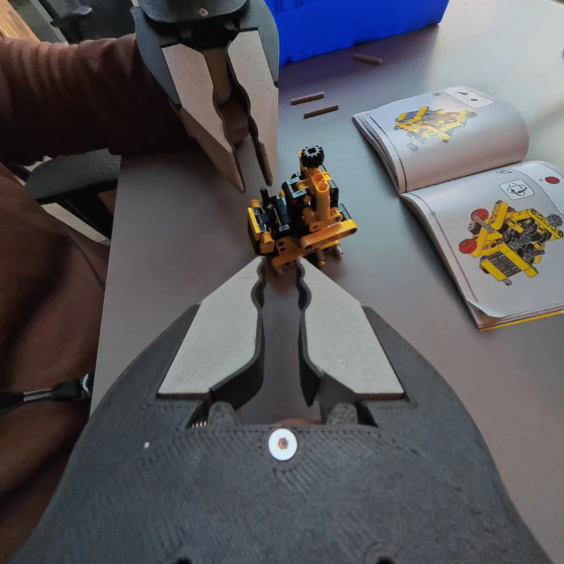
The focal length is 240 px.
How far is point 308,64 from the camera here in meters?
0.318

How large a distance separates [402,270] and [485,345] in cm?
6.5

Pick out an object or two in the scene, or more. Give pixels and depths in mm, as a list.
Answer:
- model (299,219): 158 mm
- blue bin (351,21): 292 mm

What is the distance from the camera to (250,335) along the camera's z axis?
0.267ft

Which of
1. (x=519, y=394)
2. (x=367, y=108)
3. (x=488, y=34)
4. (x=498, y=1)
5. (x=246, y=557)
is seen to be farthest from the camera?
(x=498, y=1)

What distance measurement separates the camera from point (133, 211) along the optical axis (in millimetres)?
250

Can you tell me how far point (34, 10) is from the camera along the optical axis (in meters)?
2.497

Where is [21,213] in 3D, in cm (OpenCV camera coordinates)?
(-23.5, -6.1, 21.3)

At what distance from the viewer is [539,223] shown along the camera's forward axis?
15.8cm

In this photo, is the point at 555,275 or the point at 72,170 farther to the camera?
the point at 72,170

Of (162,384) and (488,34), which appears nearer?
(162,384)

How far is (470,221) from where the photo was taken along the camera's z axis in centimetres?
16.5

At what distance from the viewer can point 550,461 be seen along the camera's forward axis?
0.381 feet

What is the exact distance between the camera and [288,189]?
14.9 centimetres

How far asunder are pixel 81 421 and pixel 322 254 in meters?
0.237

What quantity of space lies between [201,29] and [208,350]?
0.212 meters

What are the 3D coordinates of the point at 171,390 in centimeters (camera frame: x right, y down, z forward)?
(-3.0, 2.9, 6.4)

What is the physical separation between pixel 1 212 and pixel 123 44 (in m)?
0.190
